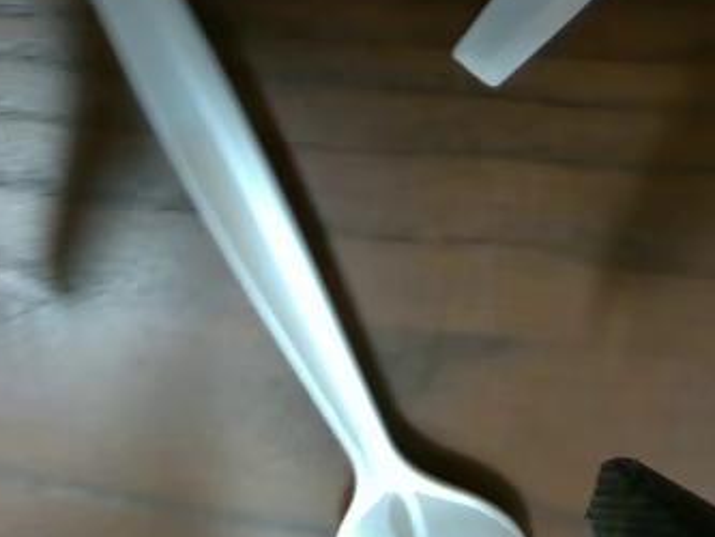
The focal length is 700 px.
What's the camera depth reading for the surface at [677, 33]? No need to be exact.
The range from the camera to the surface at [677, 33] is 0.09 meters.
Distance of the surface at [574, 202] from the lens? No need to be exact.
The camera sees the surface at [574, 202] at a depth of 0.11 meters.
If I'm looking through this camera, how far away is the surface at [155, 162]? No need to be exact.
The distance from the camera to the surface at [155, 162] is 0.10 meters.
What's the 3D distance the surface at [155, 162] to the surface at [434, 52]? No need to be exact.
The surface at [155, 162] and the surface at [434, 52] sit about 0.04 meters from each other.
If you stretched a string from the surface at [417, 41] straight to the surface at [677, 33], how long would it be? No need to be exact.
Straight-line distance, the surface at [417, 41] to the surface at [677, 33]: 0.03 meters.
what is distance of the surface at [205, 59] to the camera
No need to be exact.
From the viewpoint of this photo, the surface at [205, 59] is 0.09 meters away.
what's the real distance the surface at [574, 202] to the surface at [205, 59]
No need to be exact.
The Euclidean distance from the surface at [574, 202] to the surface at [205, 59] measures 0.06 meters.
